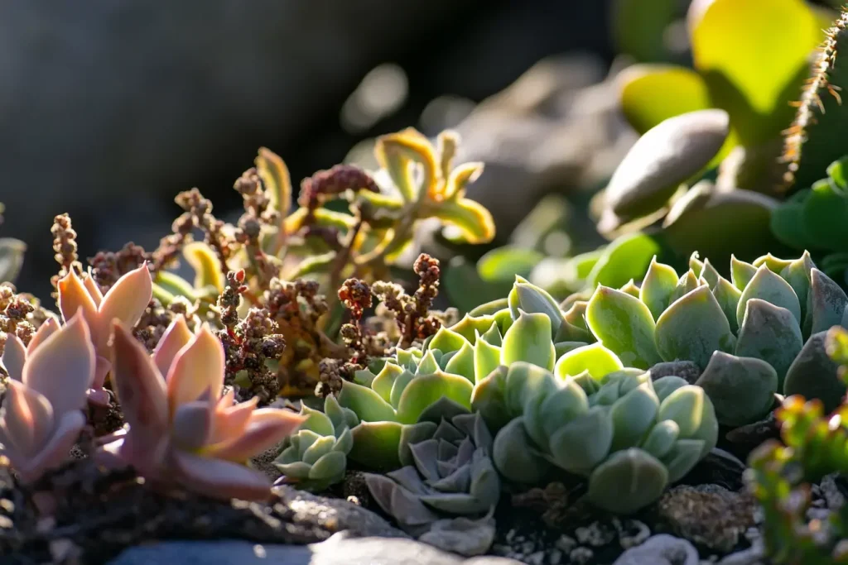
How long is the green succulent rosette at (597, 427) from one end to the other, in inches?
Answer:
about 2.4 inches
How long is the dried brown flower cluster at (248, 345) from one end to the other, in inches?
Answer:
about 1.5 inches
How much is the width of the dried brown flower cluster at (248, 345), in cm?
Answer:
about 1.7 centimetres
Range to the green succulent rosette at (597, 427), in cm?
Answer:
about 34.6 centimetres
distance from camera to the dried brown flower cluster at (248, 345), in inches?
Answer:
about 16.4 inches
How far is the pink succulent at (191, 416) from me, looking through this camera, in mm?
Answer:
about 344 millimetres
